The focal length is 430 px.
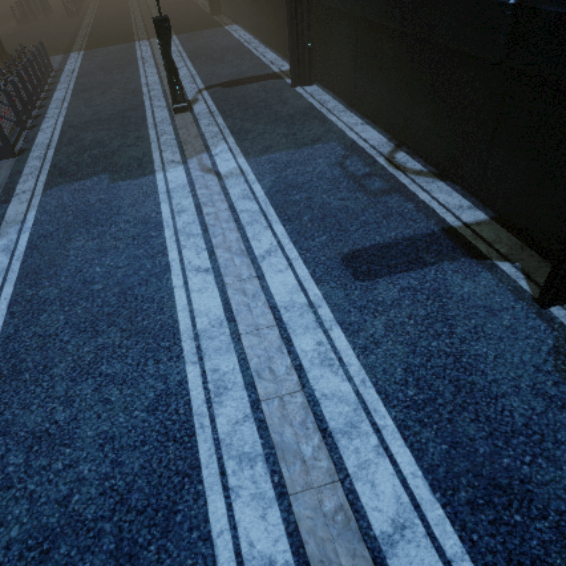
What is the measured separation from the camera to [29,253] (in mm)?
8385

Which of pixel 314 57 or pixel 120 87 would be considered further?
pixel 120 87

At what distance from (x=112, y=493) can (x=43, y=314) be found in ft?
12.2

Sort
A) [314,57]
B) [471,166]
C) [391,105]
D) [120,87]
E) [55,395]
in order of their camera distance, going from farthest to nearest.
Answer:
[120,87] > [314,57] > [391,105] > [471,166] > [55,395]

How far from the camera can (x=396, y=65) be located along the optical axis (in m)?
10.4

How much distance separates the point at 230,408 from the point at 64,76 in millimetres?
20756

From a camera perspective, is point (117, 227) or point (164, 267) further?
point (117, 227)

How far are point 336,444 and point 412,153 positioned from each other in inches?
310

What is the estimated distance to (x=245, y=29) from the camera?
2448 centimetres

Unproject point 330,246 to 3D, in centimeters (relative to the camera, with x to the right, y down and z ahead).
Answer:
(82, -61, 771)

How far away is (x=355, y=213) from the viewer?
8533mm

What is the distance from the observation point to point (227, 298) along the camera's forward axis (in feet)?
22.4

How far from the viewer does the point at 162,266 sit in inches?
301

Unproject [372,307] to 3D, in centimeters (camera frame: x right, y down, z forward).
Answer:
(132, 39, 635)

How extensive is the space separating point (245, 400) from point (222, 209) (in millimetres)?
4952

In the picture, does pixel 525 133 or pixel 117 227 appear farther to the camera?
pixel 117 227

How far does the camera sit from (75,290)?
287 inches

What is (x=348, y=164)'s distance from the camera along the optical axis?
10.3 m

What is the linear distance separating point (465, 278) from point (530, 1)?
3767mm

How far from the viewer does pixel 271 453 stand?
15.0ft

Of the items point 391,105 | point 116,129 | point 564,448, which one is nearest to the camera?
point 564,448

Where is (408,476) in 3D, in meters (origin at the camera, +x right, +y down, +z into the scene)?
(1.30, 2.02, 4.25)

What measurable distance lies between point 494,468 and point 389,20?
9.35 metres
